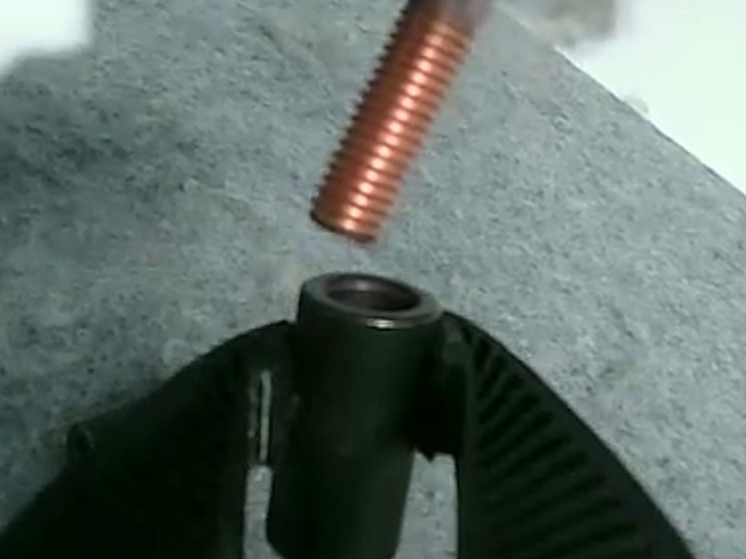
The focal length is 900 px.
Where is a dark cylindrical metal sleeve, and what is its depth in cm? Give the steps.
Pixel: (367, 329)
Edges: (294, 414), (410, 437)
Size in pixels = √((410 − 294)² + (437 − 414)²) = 118 px
Physical size ≈ 1.6 cm
Depth = focal length × physical size / size in pixels = 900 × 1.6 / 118 = 12.2 cm
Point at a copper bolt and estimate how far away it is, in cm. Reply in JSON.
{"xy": [434, 33], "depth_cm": 11.0}
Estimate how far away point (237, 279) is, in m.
0.27
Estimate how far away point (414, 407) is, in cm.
12.5
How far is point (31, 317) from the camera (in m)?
0.23
